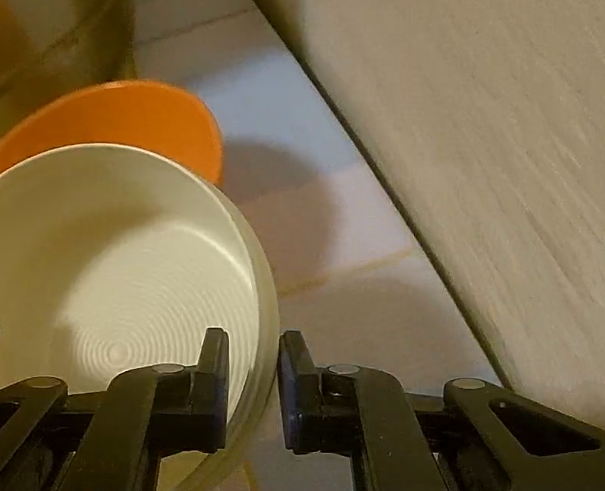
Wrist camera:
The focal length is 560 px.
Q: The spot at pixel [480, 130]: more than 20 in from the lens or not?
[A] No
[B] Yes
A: [A]
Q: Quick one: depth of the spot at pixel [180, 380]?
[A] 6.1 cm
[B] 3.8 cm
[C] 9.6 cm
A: [C]
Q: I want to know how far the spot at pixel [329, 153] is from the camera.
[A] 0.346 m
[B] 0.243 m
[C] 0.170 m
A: [A]
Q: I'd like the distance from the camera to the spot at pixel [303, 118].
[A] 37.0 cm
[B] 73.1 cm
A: [A]
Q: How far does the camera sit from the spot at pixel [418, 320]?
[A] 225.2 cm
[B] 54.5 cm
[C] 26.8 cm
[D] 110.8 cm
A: [C]
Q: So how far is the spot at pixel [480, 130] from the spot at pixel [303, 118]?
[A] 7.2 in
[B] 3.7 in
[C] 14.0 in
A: [A]
